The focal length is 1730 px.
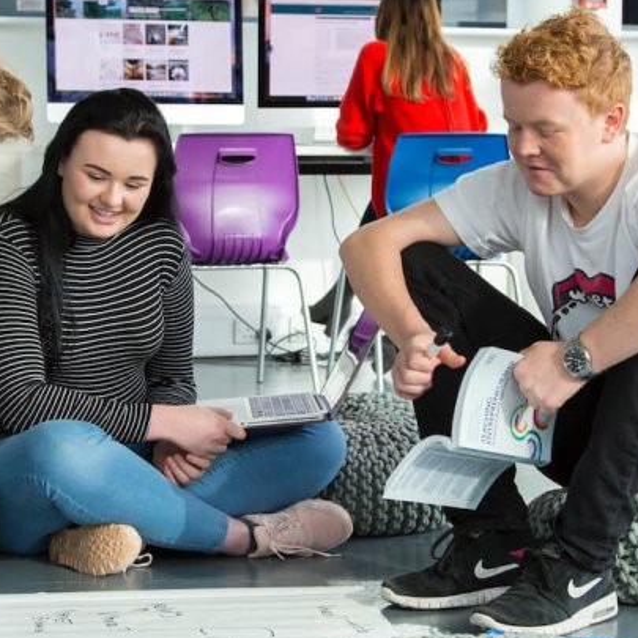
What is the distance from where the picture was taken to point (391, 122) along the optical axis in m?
4.99

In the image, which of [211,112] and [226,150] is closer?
[226,150]

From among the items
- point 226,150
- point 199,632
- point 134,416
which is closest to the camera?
point 199,632

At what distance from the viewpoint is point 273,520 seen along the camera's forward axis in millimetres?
2797

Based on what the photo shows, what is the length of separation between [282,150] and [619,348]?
2.65m

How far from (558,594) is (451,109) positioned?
284 cm

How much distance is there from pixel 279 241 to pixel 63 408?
220 centimetres

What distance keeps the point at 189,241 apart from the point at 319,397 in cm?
197

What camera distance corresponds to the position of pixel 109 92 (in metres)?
2.65

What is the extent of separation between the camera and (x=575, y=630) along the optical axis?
2.30 meters

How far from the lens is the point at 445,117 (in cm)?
496

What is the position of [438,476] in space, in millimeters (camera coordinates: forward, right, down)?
(2442, 169, 222)

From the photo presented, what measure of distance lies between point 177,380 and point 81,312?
24 centimetres

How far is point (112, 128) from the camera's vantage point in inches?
102

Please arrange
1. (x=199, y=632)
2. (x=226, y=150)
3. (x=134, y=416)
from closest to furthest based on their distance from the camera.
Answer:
(x=199, y=632), (x=134, y=416), (x=226, y=150)

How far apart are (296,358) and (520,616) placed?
3.46 metres

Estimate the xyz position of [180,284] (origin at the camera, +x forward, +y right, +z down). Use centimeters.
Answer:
(281, -23, -6)

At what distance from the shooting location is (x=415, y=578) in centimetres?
245

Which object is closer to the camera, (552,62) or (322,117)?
(552,62)

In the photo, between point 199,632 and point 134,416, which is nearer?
point 199,632

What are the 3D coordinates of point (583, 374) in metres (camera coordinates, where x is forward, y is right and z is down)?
(2.27, 0.35, 0.07)

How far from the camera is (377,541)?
297cm

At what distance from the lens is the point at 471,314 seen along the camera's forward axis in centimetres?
250
